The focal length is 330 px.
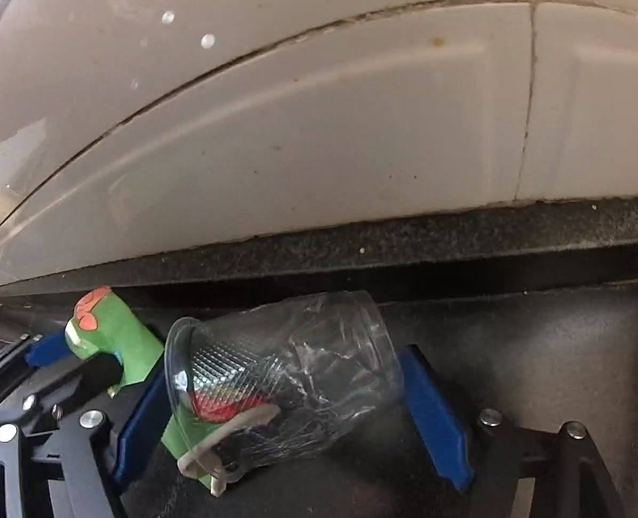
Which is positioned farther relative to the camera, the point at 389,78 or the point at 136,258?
the point at 136,258

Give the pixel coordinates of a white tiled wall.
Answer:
(290, 131)

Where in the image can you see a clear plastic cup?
(290,365)

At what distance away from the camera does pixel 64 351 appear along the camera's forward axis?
0.501 feet

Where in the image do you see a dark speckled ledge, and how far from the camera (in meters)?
(451, 232), 0.104 meters

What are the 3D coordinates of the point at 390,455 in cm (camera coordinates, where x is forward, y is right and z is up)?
(11.6, 3.1, -8.1)

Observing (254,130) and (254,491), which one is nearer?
(254,130)

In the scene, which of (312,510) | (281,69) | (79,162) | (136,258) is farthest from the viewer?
(136,258)

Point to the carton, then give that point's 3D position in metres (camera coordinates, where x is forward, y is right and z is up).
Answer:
(114, 341), at (0.134, -0.099, -0.040)

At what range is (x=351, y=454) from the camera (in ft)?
0.398

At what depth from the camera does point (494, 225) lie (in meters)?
0.099

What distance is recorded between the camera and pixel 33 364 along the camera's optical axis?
136mm

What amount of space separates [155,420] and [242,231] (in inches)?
3.37

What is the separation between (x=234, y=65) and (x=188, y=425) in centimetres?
10.8

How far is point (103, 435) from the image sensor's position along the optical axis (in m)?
0.062

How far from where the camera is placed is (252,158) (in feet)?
0.318

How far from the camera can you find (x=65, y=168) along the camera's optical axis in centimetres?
9.7

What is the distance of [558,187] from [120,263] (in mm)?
220

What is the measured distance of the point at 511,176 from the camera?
93 mm

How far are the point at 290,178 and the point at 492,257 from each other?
0.072 m

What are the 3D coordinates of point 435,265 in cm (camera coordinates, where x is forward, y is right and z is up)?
(10.7, 4.0, -0.2)
